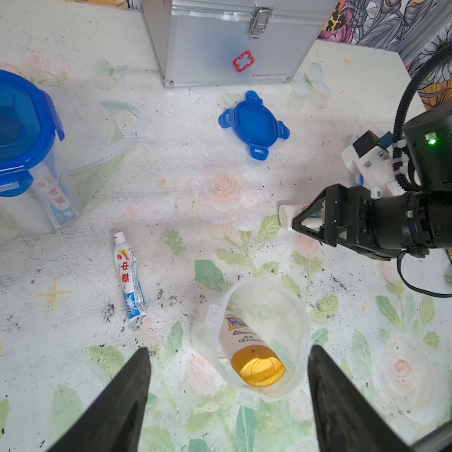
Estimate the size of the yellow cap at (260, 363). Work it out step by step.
Real size: about 3.1 cm
Edge pixels: (242, 379), (273, 352)
Size in pixels = sqrt((273 - 242)^2 + (379 - 352)^2) = 41 px
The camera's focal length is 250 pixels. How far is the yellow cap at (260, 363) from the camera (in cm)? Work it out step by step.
Depth = focal length * real size / size in pixels = 250 * 3.1 / 41 = 18.9 cm
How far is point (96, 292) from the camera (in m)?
0.287
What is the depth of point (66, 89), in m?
0.358
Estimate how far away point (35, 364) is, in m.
0.251
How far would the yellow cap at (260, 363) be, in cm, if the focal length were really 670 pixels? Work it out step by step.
Depth = focal length * real size / size in pixels = 670 * 3.1 / 41 = 50.7 cm
